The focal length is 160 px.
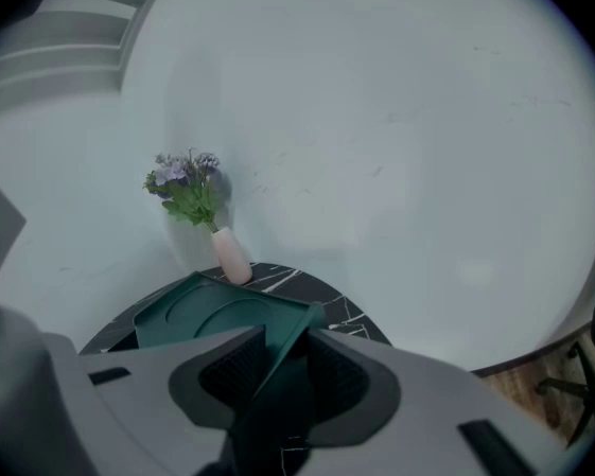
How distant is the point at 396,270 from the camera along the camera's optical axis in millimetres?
288

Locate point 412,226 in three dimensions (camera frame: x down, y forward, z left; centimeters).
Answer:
(-2.3, 25.3, -20.3)

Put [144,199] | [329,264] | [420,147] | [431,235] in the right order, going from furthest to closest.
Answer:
[144,199] → [329,264] → [431,235] → [420,147]

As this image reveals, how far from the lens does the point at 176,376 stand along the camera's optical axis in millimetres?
38

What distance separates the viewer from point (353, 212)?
282 millimetres

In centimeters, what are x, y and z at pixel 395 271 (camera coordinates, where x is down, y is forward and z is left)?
(6.5, 29.0, -19.4)

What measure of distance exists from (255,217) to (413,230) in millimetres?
325

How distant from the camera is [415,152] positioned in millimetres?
211

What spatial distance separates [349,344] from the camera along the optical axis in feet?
0.255

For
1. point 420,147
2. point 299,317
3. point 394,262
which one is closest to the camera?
point 299,317

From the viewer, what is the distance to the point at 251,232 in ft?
1.260

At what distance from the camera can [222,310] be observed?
0.141m

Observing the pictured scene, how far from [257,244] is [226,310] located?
0.259 m

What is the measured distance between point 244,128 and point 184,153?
0.210 metres

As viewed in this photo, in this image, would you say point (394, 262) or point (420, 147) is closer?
point (420, 147)

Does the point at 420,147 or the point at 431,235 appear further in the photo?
the point at 431,235

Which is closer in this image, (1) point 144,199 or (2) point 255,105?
(2) point 255,105

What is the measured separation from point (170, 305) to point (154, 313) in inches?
1.04

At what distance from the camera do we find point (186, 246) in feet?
1.707

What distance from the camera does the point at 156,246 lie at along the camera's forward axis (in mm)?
518

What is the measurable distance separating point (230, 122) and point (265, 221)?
0.231m

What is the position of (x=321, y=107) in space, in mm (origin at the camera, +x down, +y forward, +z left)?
(-221, 231, -44)

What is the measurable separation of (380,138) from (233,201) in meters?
0.328
